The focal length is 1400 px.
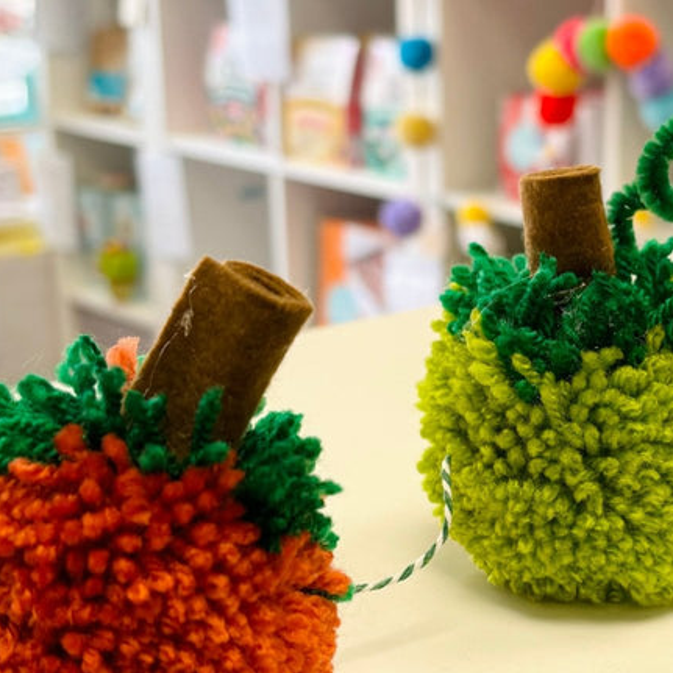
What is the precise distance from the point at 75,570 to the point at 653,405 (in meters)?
0.22

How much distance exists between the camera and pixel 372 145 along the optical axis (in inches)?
95.8

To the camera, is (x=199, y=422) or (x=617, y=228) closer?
(x=199, y=422)

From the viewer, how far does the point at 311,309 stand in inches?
18.5

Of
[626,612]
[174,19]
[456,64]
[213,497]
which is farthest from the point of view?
[174,19]

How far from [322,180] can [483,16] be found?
0.46 metres

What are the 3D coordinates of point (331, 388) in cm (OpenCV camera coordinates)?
(0, 3, 80)

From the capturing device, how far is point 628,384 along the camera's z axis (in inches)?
20.9

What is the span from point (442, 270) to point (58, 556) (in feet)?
6.18

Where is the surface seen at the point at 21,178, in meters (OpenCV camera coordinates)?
(-0.68, -0.35, 3.10)

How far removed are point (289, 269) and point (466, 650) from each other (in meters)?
2.14

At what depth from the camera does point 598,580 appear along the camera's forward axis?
549 mm

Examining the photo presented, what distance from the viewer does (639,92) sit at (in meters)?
1.90

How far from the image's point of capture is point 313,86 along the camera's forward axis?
8.27 ft

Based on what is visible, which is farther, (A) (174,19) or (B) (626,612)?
(A) (174,19)

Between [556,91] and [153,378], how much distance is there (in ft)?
5.36

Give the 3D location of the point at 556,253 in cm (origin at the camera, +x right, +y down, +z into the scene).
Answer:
(9, -3, 56)

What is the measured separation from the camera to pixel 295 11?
2539 millimetres

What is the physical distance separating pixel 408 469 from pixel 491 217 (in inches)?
61.0

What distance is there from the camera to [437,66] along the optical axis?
7.24 feet

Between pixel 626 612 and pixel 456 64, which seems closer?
pixel 626 612

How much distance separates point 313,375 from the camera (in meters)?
0.82

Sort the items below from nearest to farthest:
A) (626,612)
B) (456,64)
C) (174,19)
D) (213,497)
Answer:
1. (213,497)
2. (626,612)
3. (456,64)
4. (174,19)
